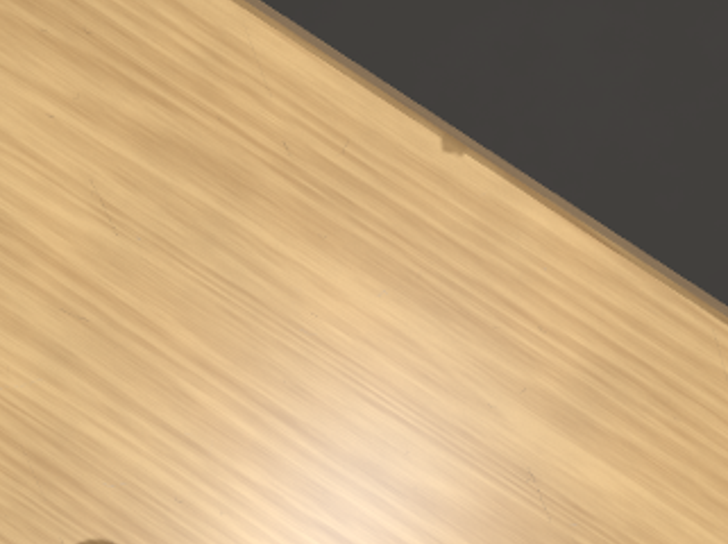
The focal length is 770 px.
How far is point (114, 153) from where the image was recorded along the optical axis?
27.1 centimetres

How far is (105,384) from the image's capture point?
11.50 inches

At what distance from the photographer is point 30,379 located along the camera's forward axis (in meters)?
0.300

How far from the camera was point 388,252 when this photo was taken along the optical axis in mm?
254

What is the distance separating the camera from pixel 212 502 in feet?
0.959

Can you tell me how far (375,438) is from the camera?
10.63 inches

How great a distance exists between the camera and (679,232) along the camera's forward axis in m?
0.809
